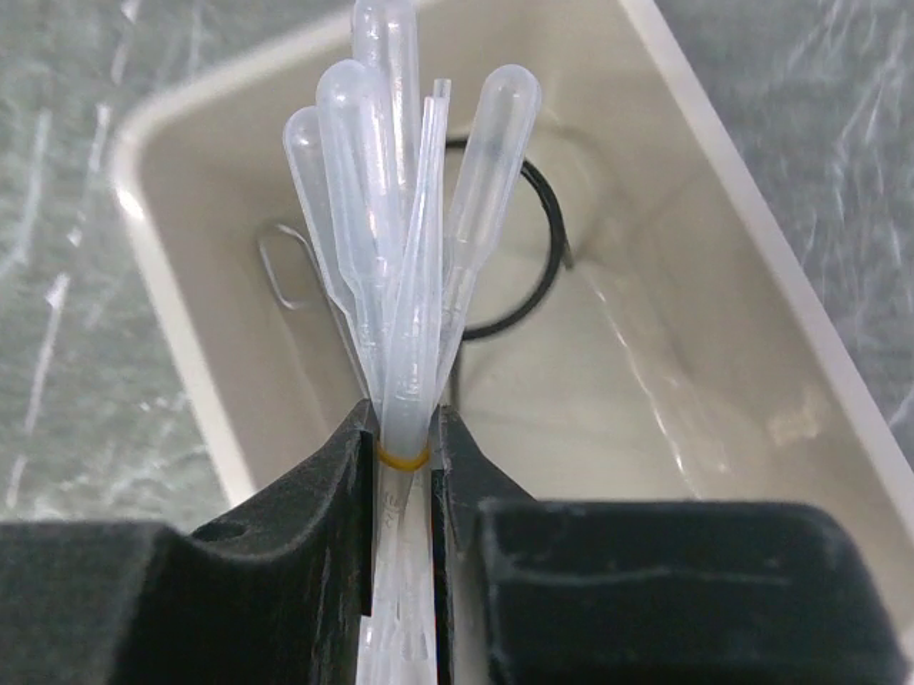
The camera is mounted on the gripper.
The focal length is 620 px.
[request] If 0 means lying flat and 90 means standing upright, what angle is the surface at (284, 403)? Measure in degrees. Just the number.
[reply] 89
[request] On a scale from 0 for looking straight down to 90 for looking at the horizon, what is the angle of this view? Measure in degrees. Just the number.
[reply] 7
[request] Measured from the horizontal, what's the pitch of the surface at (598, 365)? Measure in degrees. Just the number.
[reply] 1
